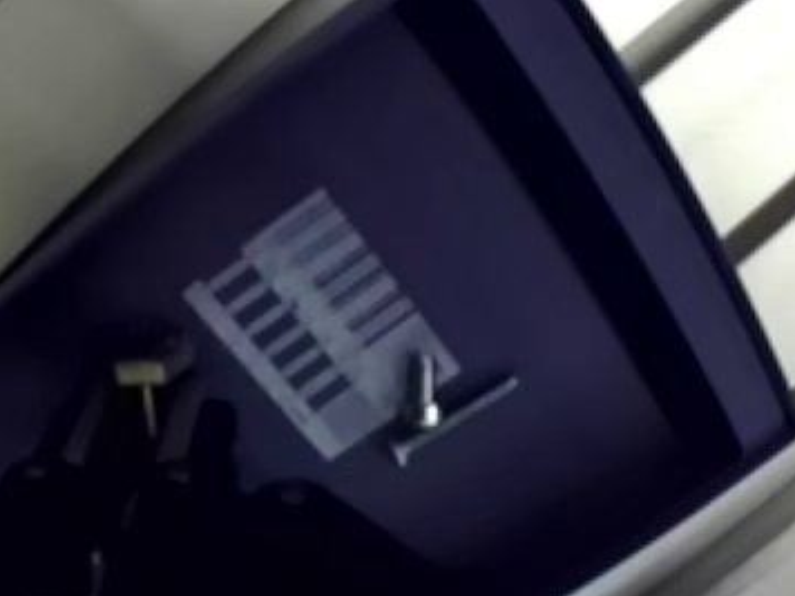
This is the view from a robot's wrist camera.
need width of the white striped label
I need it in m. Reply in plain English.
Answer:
Probably around 0.049 m.
